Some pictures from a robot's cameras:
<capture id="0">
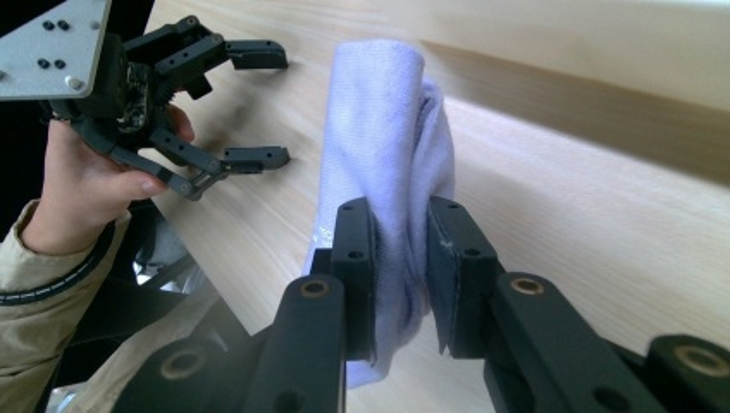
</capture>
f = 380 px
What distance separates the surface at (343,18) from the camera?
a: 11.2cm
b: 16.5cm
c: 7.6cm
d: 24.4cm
d
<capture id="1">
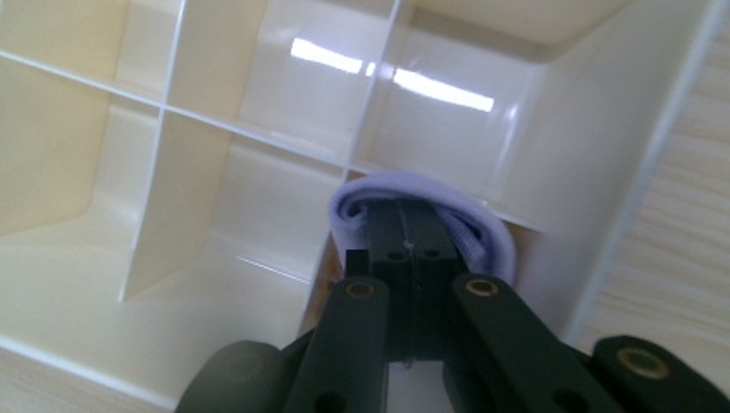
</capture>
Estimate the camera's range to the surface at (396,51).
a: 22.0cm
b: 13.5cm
b
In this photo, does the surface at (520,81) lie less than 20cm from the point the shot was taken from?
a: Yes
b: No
a
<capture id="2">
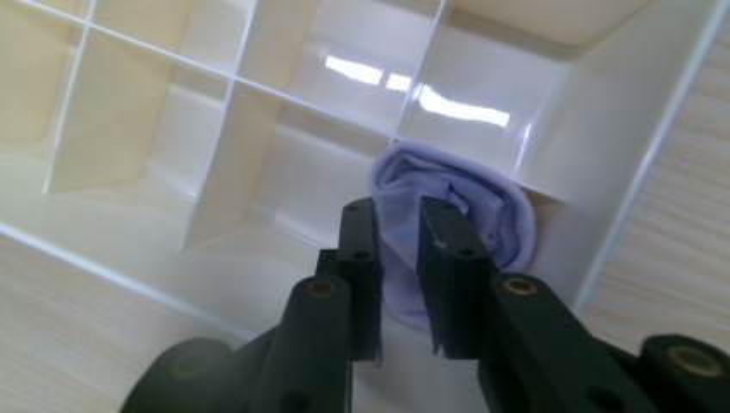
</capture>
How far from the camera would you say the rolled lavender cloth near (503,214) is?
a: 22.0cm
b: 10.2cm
b
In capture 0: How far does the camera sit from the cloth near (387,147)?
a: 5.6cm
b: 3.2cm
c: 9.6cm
c
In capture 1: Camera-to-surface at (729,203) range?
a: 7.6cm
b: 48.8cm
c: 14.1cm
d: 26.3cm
c
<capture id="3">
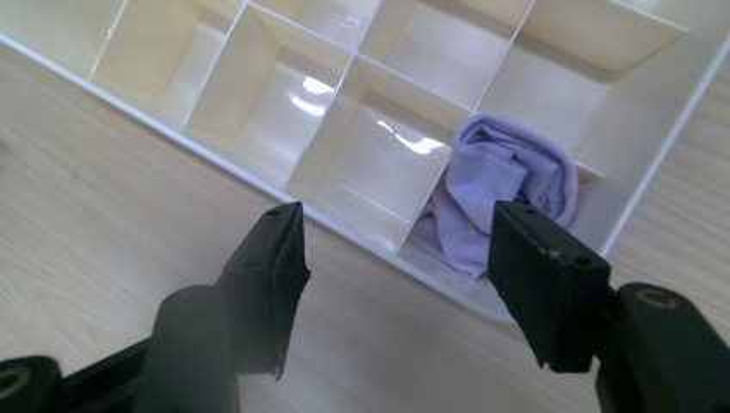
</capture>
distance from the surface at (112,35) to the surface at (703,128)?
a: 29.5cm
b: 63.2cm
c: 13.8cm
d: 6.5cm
a
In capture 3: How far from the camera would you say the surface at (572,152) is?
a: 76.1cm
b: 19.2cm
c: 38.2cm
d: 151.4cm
b
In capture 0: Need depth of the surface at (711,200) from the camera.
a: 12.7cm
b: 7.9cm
a
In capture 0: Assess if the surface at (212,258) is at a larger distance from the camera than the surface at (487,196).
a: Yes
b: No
a
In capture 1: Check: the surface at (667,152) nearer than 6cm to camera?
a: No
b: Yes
a
